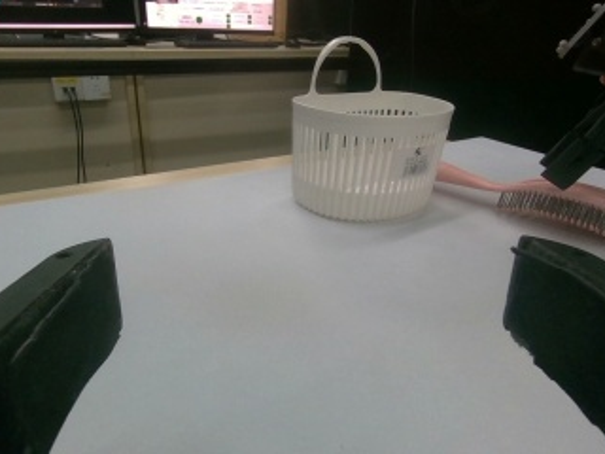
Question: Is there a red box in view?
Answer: no

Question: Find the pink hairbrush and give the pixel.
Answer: column 579, row 203

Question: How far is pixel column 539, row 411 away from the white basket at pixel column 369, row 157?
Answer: 21.6 centimeters

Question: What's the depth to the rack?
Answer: not in the image

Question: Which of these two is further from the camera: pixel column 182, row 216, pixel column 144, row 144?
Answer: pixel column 144, row 144

